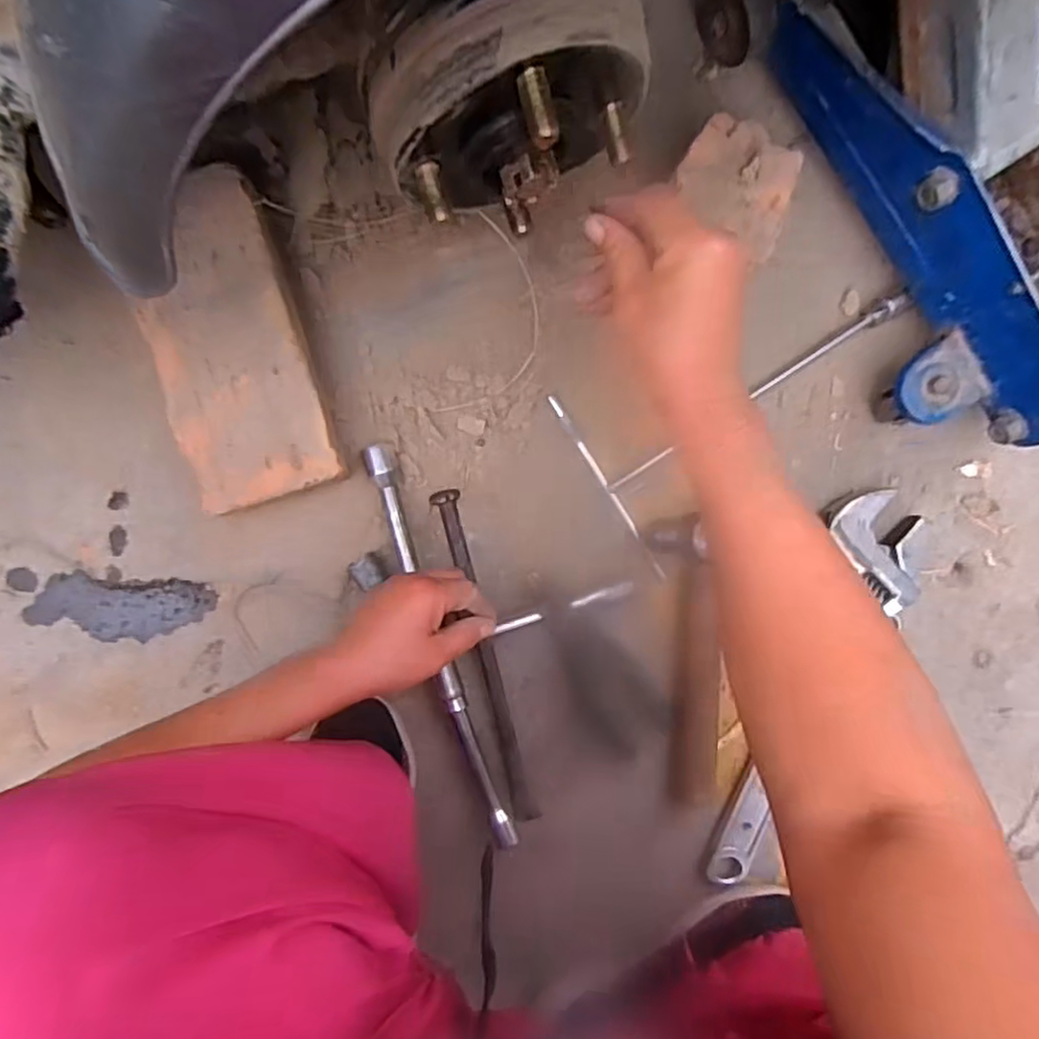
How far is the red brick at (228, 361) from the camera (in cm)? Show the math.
Edges: (184, 180), (285, 497)
Actual span across the line of sight ~ 26.2 cm
Span in the image = sqrt((285 - 184)**2 + (497 - 180)**2) = 333 px
Focal length ~ 670 px
Depth = focal length * actual span / span in the image = 670 * 26.2 / 333 = 52.7 cm
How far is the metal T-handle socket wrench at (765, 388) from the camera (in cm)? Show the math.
Edges: (549, 397), (887, 581)
Actual span across the line of sight ~ 31.2 cm
Span in the image = sqrt((887 - 549)**2 + (581 - 397)**2) = 385 px
Depth = focal length * actual span / span in the image = 670 * 31.2 / 385 = 54.3 cm
